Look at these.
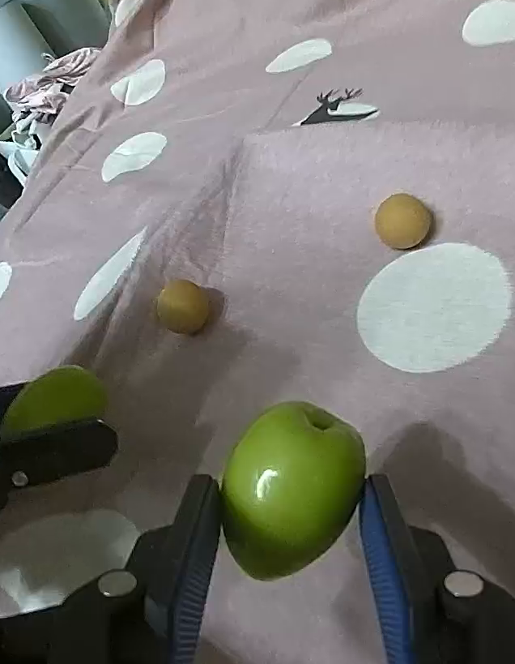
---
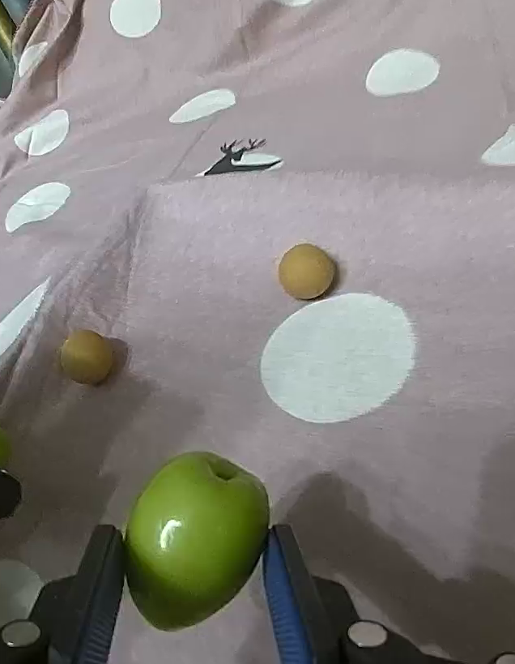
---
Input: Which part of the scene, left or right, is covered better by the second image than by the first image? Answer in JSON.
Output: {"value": "right"}
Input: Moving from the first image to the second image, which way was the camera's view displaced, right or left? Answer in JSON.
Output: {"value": "right"}
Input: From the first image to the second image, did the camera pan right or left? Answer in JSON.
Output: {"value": "right"}
